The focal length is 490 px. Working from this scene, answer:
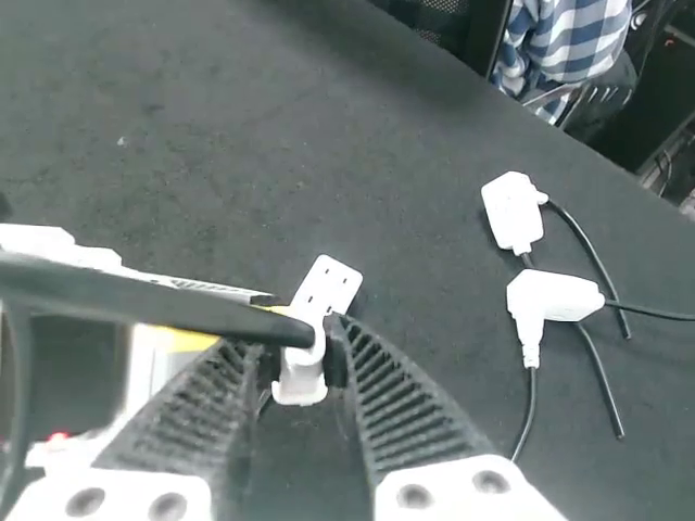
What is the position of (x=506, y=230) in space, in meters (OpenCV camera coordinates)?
(0.112, -0.016, 0.335)

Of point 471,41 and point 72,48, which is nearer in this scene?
point 72,48

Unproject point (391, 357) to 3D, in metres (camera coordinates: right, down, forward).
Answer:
(0.011, 0.023, 0.109)

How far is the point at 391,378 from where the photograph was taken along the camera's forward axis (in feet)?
0.336

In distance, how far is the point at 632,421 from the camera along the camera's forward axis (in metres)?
0.283

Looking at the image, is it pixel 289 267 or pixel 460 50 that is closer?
pixel 289 267

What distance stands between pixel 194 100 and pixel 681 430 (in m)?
0.385

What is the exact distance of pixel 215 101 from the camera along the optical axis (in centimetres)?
37.3

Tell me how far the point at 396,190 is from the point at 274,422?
0.181 m

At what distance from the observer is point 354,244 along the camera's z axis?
321 mm

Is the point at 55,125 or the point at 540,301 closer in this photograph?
the point at 540,301

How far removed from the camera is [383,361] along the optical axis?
0.362 feet

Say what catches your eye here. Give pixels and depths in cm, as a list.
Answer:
- angled plug (554,296): 29.5 cm
- white socket (331,287): 27.7 cm
- black tabletop (164,109): 36.1 cm

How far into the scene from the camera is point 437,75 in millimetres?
434

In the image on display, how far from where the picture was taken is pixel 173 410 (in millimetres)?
89

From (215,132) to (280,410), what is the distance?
205 mm

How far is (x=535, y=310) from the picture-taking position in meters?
0.294

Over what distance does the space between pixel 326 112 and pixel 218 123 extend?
8.3cm
